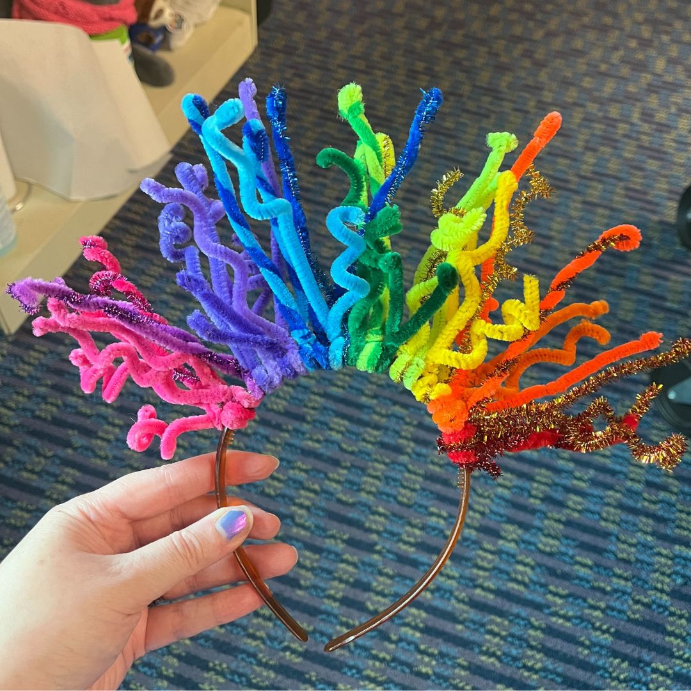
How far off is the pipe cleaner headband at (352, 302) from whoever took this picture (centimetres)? 51.4 centimetres.
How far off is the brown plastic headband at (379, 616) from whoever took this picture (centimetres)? 58.9 centimetres.
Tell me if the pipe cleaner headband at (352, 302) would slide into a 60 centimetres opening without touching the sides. Yes.
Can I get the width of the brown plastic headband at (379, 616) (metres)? 0.118 metres.
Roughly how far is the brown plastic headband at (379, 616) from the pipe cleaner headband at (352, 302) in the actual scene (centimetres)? 18.0 centimetres.
